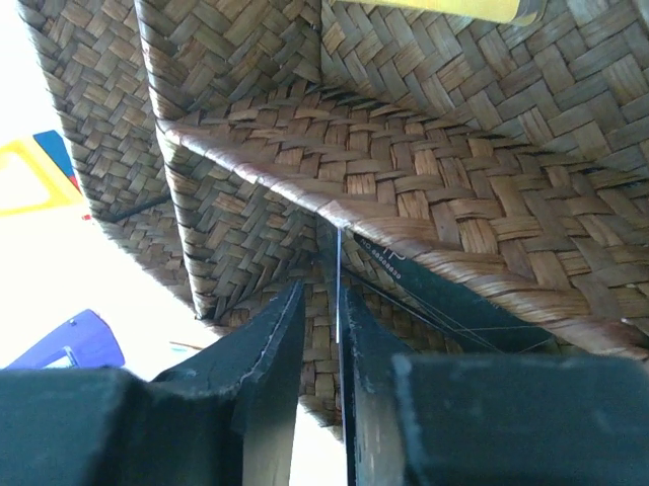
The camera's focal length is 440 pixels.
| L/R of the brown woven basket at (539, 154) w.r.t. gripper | Right. |
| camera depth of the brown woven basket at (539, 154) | 137 mm. |
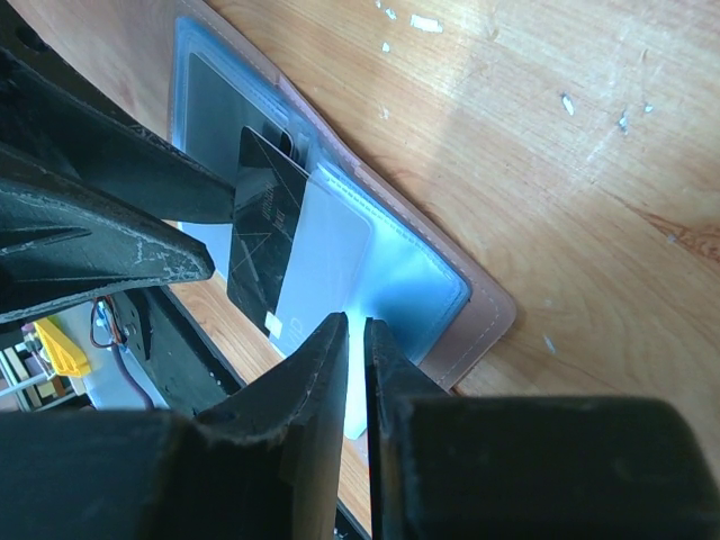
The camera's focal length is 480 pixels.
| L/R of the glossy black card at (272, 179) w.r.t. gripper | Left. |
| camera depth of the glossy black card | 156 mm. |
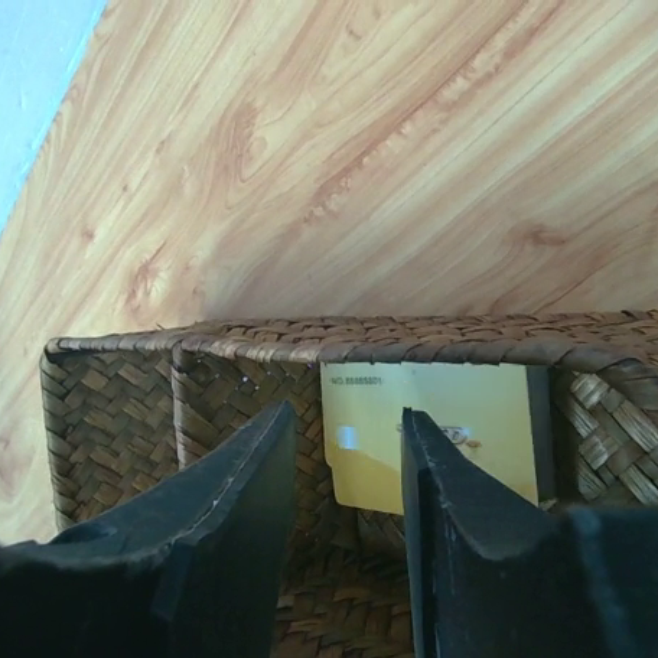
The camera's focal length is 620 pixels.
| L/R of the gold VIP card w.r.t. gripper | Right. |
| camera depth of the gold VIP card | 185 mm. |
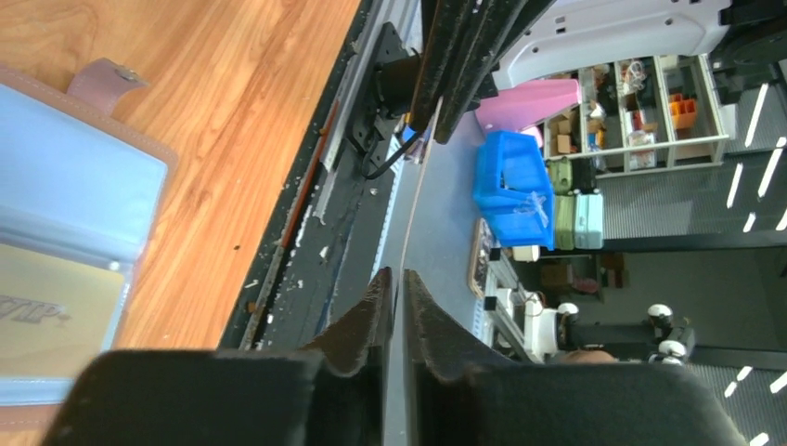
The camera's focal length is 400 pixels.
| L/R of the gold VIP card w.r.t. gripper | Left. |
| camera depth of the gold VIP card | 192 mm. |
